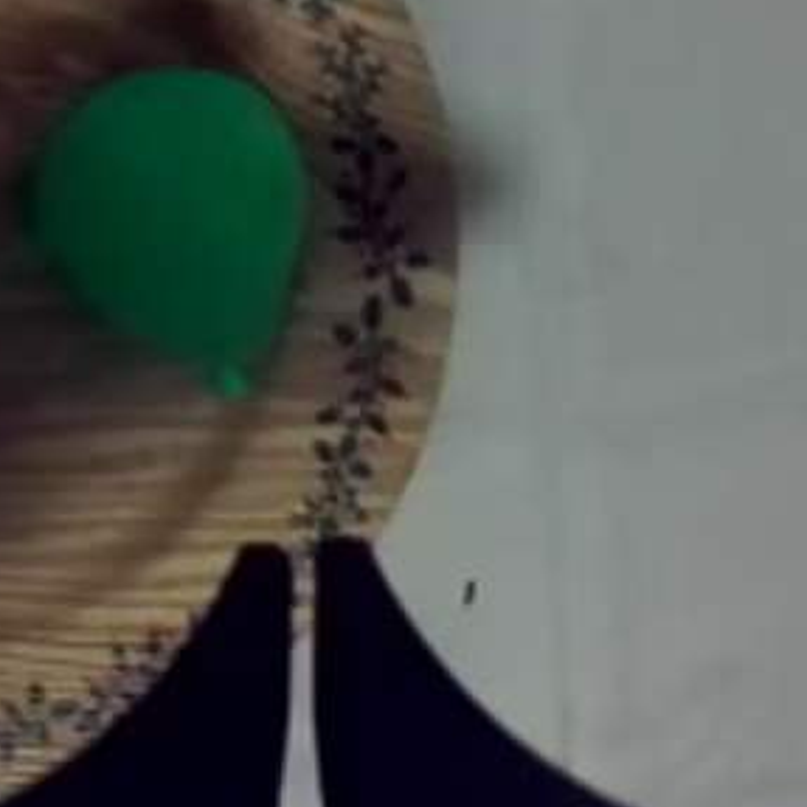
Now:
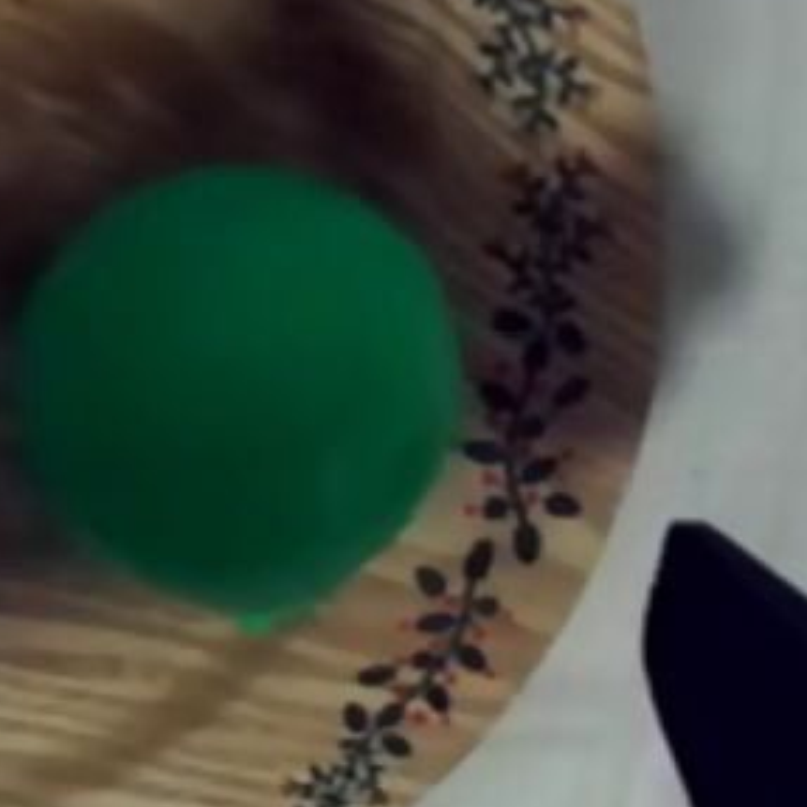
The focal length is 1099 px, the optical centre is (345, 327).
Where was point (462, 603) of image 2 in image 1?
[371, 345]
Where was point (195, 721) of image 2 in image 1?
[215, 482]
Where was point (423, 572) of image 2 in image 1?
[337, 328]
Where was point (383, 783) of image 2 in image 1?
[360, 502]
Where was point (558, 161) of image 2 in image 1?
[341, 34]
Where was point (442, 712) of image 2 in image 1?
[384, 434]
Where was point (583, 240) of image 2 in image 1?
[373, 79]
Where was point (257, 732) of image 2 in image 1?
[260, 479]
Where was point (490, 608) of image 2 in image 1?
[392, 345]
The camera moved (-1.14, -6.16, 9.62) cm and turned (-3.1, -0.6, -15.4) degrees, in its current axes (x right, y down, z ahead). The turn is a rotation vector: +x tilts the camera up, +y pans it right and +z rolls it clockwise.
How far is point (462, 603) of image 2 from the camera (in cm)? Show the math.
Same point in image 1: (371, 345)
Lens distortion: small
Corrected for the turn = (371, 345) rotated by (3.1, 0.6, 15.4) degrees = (385, 294)
Shift in y = 294 - 603 = -309 px
Pixels from centre = 294 - 327 = -33 px
Depth = (focal length * move down - pixels from centre * move ahead) / shift = (1099 * (-6.16) - (-33) * 9.62) / (-309) = (-6769.84 - (-317.46)) / (-309) = -6452.38 / (-309) = 20.9 cm
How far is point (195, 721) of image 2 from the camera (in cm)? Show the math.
Same point in image 1: (215, 482)
Lens distortion: too large to triangulate
Depth by eye: about 20.4 cm
